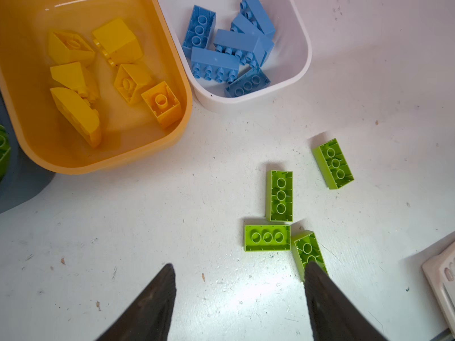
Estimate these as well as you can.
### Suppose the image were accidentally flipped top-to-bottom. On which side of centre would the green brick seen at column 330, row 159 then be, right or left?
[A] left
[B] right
[B] right

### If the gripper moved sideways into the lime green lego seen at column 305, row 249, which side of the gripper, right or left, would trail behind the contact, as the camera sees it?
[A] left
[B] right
[A] left

